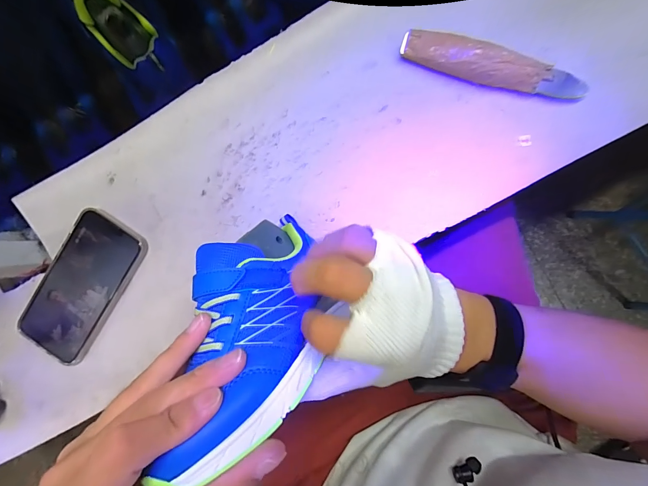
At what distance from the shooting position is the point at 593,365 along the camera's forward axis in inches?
10.88

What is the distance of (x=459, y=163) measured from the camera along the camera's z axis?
1.007ft

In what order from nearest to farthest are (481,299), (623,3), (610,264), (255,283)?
(255,283), (481,299), (623,3), (610,264)

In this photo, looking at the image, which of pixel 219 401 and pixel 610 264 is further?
pixel 610 264

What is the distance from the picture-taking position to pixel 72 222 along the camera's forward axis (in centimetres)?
33.0

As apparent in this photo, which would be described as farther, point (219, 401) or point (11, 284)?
point (11, 284)

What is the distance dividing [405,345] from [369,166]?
191mm

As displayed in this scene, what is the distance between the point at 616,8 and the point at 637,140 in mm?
836

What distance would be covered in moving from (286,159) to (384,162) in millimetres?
99

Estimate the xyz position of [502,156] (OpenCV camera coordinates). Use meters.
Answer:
(0.172, -0.084, 0.300)

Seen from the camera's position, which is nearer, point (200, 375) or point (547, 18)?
point (200, 375)

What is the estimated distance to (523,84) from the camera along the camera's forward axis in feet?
0.930

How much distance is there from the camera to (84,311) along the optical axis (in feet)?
1.074

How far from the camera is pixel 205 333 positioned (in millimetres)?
198

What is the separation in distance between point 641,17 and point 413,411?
0.445 m

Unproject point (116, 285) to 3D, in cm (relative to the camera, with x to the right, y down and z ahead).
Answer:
(-22.3, 4.5, 32.5)

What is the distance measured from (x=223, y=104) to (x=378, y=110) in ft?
0.535

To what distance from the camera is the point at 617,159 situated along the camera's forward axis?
90.7 cm

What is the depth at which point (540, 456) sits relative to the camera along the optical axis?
0.251m

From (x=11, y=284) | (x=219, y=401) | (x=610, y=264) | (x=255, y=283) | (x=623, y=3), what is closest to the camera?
(x=219, y=401)

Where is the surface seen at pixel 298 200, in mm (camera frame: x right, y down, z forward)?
(-26, -44, 316)

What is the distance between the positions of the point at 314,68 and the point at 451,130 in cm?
15.2

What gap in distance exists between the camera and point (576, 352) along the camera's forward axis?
29.1cm
